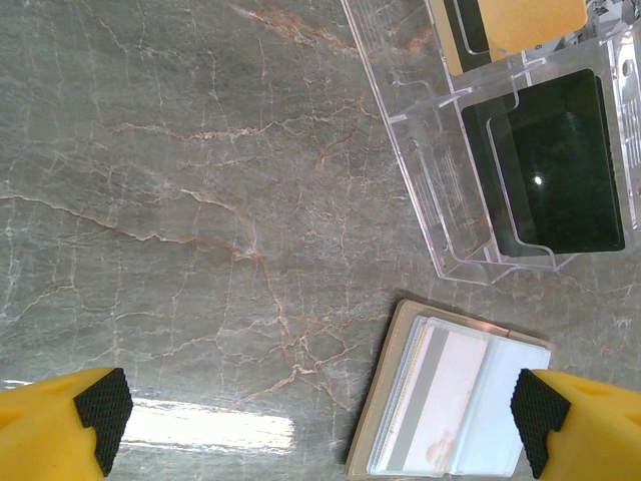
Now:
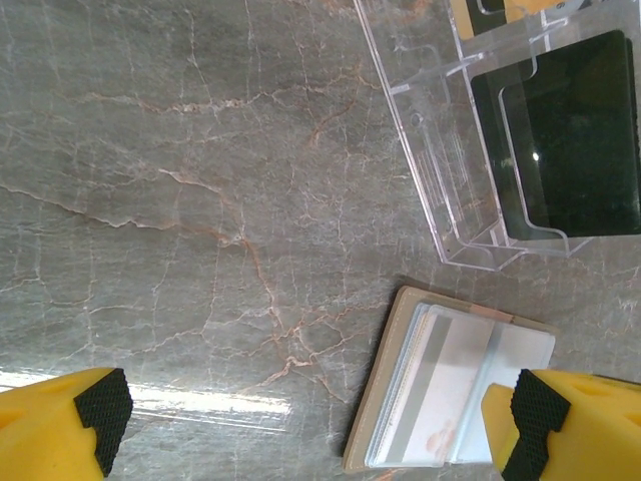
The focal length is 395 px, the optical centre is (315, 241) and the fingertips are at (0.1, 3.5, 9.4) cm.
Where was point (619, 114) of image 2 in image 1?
[594, 142]
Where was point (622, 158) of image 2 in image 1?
[600, 181]
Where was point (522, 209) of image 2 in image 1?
[512, 228]
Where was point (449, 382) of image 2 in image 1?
[447, 393]
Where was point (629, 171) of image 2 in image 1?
[607, 193]
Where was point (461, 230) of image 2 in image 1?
[456, 248]
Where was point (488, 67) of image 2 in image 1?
[476, 99]
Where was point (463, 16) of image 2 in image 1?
[453, 55]
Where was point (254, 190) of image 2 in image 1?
[265, 209]
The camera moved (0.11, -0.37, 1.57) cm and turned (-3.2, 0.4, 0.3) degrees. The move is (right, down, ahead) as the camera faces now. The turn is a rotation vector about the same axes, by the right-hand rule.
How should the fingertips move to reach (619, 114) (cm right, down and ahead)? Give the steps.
Match in image 1: (594, 142)
Lens distortion: small
Corrected for the turn = (594, 142) rotated by (3.2, -0.4, -0.3) degrees = (594, 117)
Shift in x = 594 - 619 = -25 px
Pixels from centre = 594 - 315 = 279 px
Depth = (focal length * move right - pixels from centre * move ahead) / shift = (395 * 0.11 - 279 * 1.57) / (-25) = (43.45 - 438.03) / (-25) = -394.58 / (-25) = 15.8 cm
Right of the camera = (x - centre x) * depth / focal length = (619 - 315) * 15.8 / 395 = 12.2 cm
Down from the camera = (y - centre y) * depth / focal length = (114 - 241) * 15.8 / 395 = -5.1 cm
Offset = (right, down, depth) - fingertips = (12.2, -5.1, 15.8) - (0.1, 3.5, 9.4) = (12.1, -8.6, 6.4) cm
Between the fingers? no
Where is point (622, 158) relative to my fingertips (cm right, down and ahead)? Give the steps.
Match in image 1: (600, 181)
Lens distortion: small
Corrected for the turn = (600, 181) rotated by (3.2, -0.4, -0.3) degrees = (598, 157)
Shift in x = 598 - 622 = -24 px
Pixels from centre = 598 - 315 = 283 px
Depth = (focal length * move right - pixels from centre * move ahead) / shift = (395 * 0.11 - 283 * 1.57) / (-24) = (43.45 - 444.31) / (-24) = -400.86 / (-24) = 16.7 cm
Right of the camera = (x - centre x) * depth / focal length = (622 - 315) * 16.7 / 395 = 13.0 cm
Down from the camera = (y - centre y) * depth / focal length = (158 - 241) * 16.7 / 395 = -3.5 cm
Offset = (right, down, depth) - fingertips = (13.0, -3.5, 16.7) - (0.1, 3.5, 9.4) = (12.9, -7.0, 7.3) cm
Between the fingers? no
